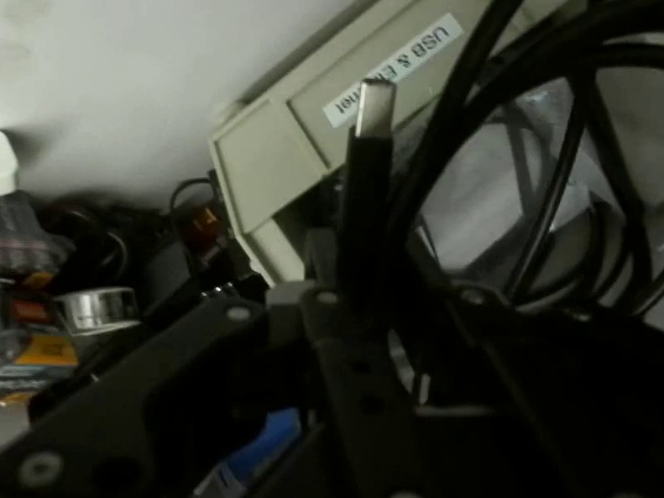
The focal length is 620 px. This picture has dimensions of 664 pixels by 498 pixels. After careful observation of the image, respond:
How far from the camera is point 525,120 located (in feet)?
1.335

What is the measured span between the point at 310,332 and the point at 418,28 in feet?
0.668

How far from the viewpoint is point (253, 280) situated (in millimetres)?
380

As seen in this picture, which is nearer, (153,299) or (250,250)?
(250,250)

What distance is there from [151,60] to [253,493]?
0.246 m

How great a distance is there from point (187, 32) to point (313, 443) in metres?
0.237

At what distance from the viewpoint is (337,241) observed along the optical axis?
156 millimetres

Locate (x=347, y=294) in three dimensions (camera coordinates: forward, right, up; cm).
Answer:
(13.2, 0.3, -1.0)

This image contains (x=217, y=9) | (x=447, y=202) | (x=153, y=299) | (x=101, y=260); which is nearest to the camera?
(x=217, y=9)

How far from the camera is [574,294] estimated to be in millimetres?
480

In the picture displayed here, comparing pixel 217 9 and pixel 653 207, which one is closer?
pixel 217 9

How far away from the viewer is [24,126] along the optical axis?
27.2 cm

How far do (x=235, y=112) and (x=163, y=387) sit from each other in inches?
10.84

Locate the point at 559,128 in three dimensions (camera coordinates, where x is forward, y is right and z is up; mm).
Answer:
(405, 141, 76)

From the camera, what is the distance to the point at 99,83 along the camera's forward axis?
0.902 ft

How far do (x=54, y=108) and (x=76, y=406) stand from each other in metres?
0.224

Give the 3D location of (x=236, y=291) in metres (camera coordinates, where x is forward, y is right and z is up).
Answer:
(0.389, -0.061, -0.027)

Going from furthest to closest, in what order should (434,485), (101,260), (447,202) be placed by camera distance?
1. (447,202)
2. (101,260)
3. (434,485)

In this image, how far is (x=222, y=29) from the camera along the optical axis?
290 mm

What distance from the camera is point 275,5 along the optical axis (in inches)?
11.63

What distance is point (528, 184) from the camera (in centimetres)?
42.7

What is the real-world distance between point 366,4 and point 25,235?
218 millimetres
